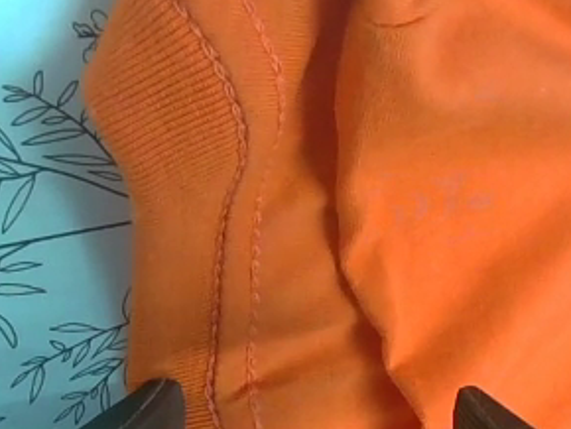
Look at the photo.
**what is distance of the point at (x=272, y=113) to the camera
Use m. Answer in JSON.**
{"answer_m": 0.124}

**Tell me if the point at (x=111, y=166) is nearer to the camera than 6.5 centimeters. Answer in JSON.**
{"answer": false}

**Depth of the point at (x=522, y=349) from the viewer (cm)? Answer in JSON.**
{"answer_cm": 17.9}

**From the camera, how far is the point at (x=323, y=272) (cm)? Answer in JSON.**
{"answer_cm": 15.2}

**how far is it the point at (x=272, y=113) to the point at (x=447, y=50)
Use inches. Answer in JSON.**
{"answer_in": 1.3}

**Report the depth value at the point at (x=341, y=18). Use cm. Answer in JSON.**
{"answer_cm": 12.8}

